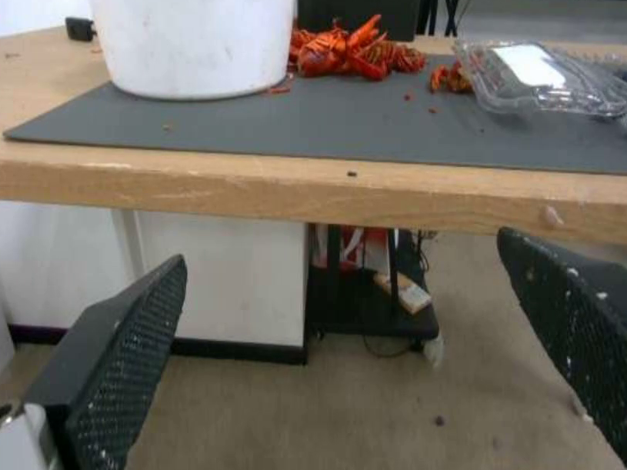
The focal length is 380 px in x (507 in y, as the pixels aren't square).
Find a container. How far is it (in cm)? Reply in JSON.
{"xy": [194, 26], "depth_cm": 31.4}
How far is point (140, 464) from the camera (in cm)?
95.0
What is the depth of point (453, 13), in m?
1.96
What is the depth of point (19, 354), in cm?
121.9
